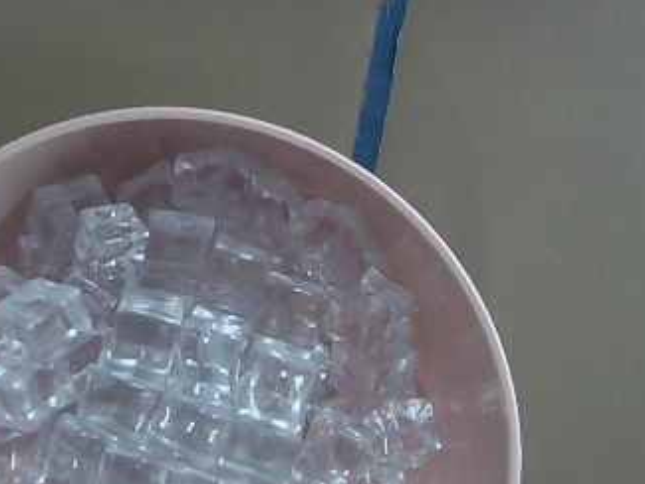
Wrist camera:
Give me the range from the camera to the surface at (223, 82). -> About 35.3 cm.
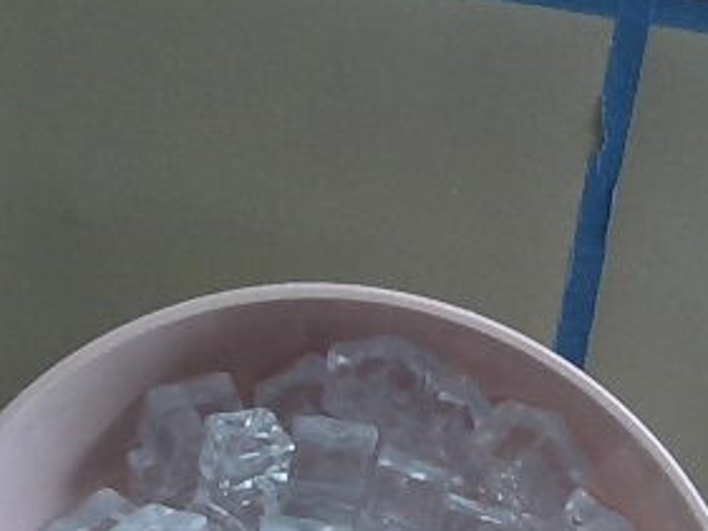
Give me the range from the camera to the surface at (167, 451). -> About 31.5 cm.
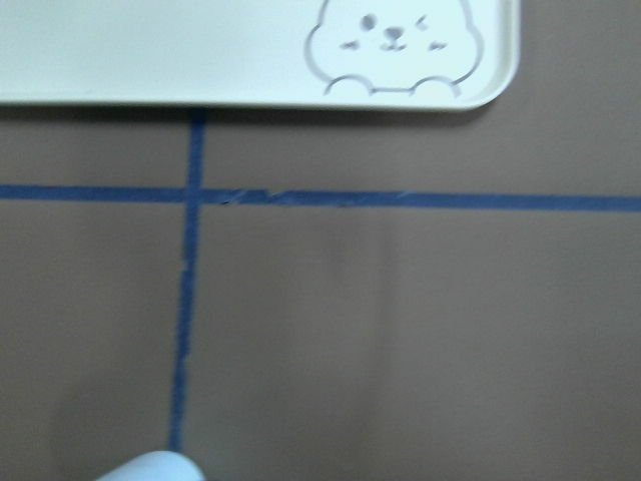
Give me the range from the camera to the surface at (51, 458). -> About 28.8 cm.
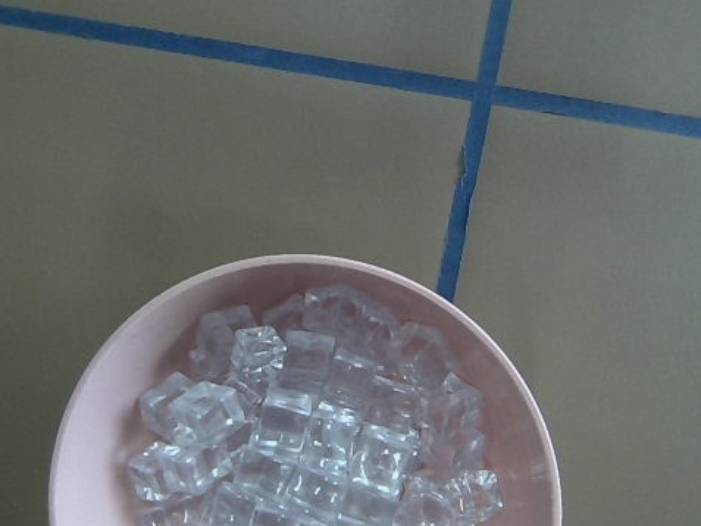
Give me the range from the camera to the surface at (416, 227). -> About 35.9 cm.
